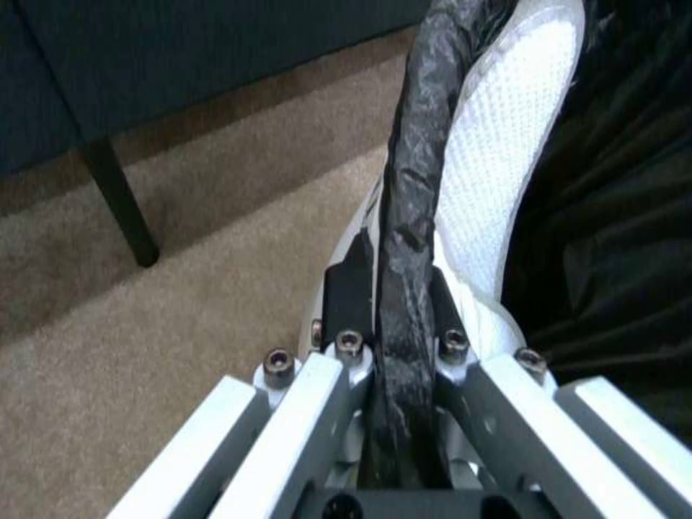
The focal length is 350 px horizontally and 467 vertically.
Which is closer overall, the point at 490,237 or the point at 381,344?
the point at 381,344

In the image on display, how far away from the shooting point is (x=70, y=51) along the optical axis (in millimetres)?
223

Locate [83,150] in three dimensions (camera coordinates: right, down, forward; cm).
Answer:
(-22.7, -7.1, 30.2)

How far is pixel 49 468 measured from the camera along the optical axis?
1.119 feet

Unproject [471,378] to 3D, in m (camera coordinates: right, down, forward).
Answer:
(0.032, 0.023, 0.091)

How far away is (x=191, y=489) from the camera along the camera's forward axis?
6.3 cm

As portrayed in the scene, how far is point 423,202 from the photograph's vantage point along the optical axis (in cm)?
10.4

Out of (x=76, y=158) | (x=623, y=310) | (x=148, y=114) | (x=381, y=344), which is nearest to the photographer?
(x=381, y=344)

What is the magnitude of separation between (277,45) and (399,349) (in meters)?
0.277

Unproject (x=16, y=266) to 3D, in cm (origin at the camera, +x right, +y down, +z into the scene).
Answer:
(-37.7, 0.6, 40.0)

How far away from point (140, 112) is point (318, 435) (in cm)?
27.6

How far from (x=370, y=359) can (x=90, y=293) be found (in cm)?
43.4

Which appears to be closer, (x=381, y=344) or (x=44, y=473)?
(x=381, y=344)

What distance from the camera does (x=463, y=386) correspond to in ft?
0.308

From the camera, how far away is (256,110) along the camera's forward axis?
1.812 ft

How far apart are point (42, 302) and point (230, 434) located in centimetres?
44.9

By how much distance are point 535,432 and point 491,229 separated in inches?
4.66

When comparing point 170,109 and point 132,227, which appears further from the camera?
point 132,227

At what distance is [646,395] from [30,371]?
1.757 feet

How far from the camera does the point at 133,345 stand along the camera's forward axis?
39.6 centimetres

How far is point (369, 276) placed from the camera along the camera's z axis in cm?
11.4

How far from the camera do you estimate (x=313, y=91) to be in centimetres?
59.0

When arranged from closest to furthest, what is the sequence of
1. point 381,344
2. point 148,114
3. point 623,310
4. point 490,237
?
point 381,344
point 490,237
point 623,310
point 148,114
